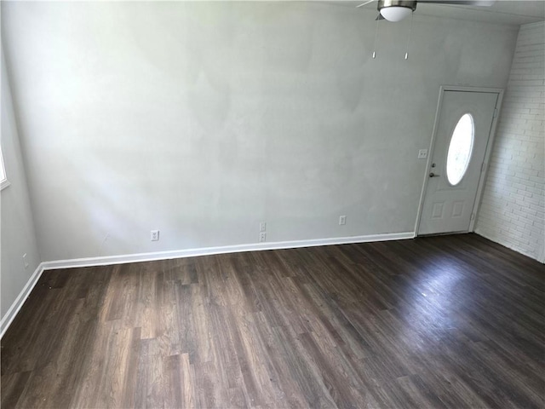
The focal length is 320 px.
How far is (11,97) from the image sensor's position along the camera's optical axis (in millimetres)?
2830

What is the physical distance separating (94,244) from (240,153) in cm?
184

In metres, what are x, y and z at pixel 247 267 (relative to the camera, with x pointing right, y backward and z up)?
(-0.28, -3.58, -0.71)

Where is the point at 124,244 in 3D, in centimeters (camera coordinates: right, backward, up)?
(-162, -352, -44)

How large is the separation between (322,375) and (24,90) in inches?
136

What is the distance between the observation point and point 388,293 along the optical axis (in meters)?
3.21

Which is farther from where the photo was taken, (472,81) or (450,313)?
(472,81)

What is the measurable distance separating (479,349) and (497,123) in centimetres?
333

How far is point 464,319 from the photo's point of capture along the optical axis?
288 cm

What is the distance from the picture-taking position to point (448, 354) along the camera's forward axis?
96.3 inches

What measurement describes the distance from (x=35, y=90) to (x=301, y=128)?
2.62 m

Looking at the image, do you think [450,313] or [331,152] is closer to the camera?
[450,313]

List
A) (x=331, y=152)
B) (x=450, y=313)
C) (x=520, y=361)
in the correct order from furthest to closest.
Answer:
(x=331, y=152)
(x=450, y=313)
(x=520, y=361)

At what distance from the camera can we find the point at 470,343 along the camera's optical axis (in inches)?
101

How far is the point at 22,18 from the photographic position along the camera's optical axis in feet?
8.91

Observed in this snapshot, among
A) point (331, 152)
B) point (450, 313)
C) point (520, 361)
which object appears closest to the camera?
point (520, 361)

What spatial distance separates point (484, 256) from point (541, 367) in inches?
77.7

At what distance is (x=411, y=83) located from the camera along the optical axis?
3895mm

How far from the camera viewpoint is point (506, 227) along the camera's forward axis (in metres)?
4.44

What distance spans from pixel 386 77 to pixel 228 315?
3.18m

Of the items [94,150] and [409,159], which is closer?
[94,150]

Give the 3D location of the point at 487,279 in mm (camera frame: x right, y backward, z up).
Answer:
(2408, -3582, -834)

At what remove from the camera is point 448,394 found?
6.91ft
